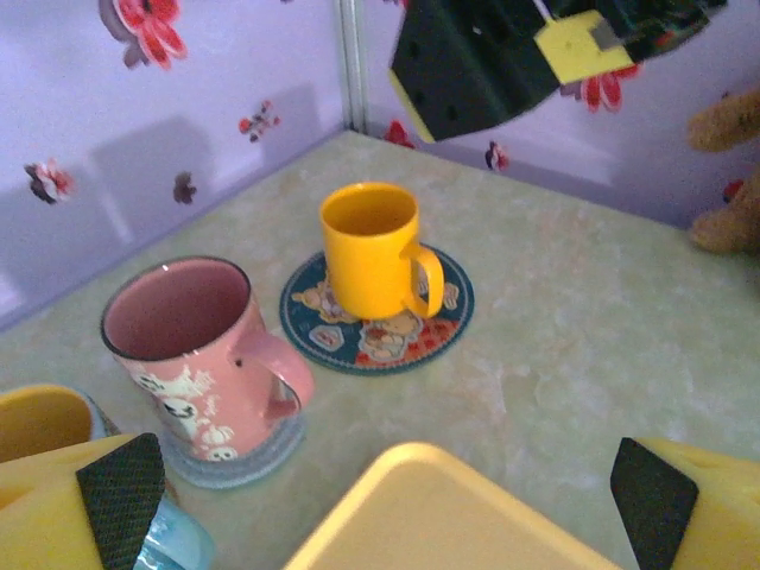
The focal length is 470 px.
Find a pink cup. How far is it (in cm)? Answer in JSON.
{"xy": [196, 352], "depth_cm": 24.8}
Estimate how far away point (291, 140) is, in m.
0.688
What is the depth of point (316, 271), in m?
0.476
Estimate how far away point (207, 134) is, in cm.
57.6
